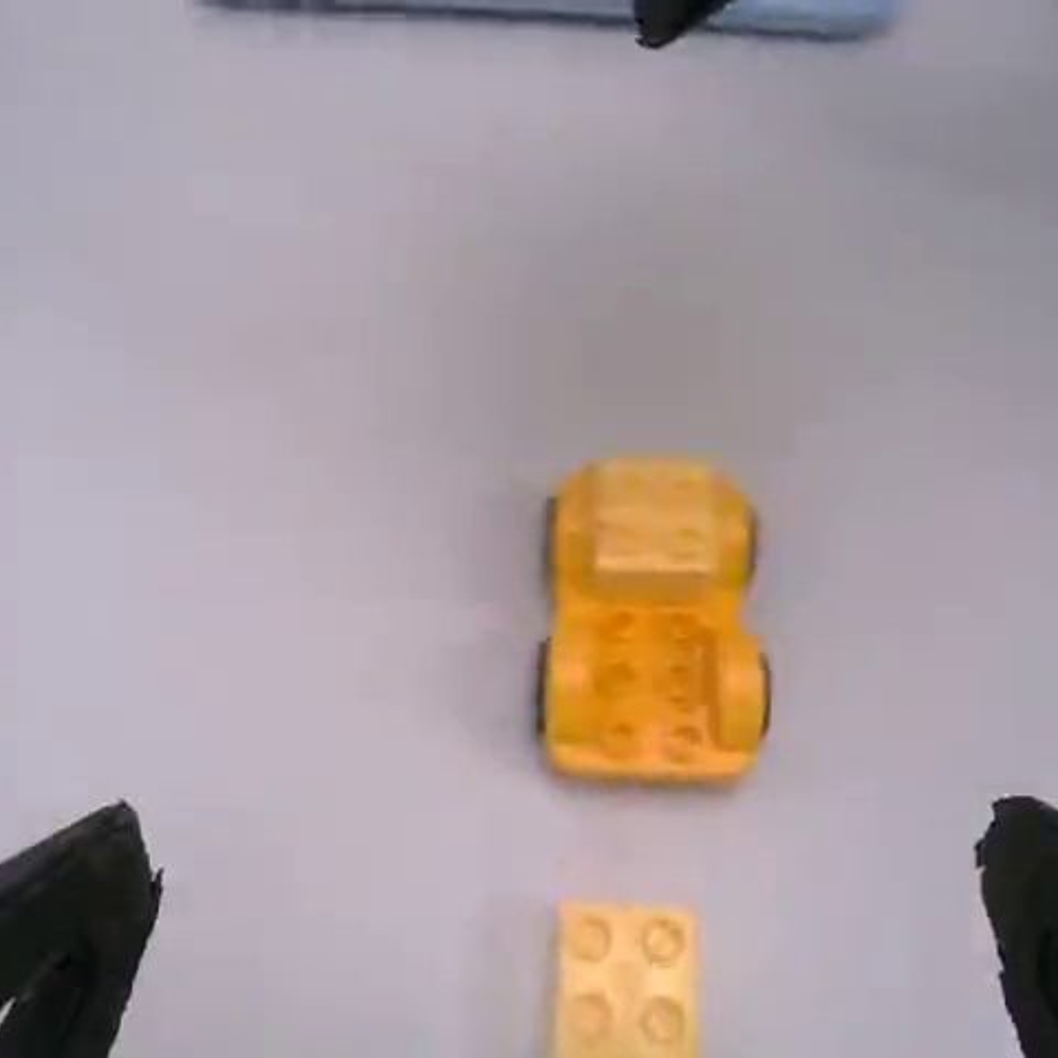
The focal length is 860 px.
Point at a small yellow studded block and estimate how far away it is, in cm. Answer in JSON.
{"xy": [629, 966], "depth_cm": 19.2}
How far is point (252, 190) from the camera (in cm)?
37.2
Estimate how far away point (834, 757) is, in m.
0.240
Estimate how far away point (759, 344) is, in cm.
32.4
